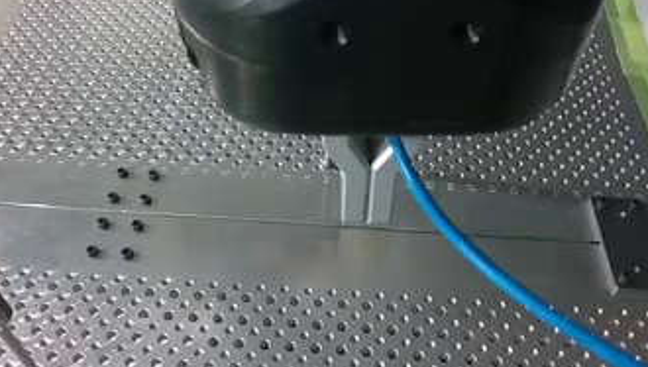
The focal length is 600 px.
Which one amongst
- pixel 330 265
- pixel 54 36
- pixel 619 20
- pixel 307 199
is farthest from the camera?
pixel 619 20

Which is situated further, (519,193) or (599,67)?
(599,67)

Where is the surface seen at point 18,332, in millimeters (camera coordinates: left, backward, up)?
(239, -468, -117)

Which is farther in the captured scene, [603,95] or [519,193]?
[603,95]

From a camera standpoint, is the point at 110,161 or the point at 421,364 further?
the point at 110,161

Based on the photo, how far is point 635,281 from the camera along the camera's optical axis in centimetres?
50.7

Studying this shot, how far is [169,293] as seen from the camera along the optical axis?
494 millimetres

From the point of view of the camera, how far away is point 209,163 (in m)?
0.59

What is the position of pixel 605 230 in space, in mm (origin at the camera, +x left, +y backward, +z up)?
(-254, -541, -42)

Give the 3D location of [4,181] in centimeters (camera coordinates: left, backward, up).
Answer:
(30.2, -56.5, 0.2)

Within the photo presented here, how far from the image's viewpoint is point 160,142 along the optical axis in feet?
1.99

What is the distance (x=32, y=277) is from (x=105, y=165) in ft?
0.43

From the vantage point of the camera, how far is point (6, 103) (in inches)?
24.97

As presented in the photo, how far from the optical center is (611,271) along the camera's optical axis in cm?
51.3

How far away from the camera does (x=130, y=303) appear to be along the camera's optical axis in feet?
1.60

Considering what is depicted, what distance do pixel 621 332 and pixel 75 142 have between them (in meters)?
0.53

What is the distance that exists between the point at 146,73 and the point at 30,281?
0.896 feet

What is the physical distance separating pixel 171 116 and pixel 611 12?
567 millimetres

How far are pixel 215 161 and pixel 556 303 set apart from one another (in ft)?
1.11

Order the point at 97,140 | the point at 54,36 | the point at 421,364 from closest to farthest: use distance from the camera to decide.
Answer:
the point at 421,364, the point at 97,140, the point at 54,36

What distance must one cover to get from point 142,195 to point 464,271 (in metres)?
0.30

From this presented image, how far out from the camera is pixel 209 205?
1.819ft

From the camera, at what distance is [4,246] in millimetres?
519
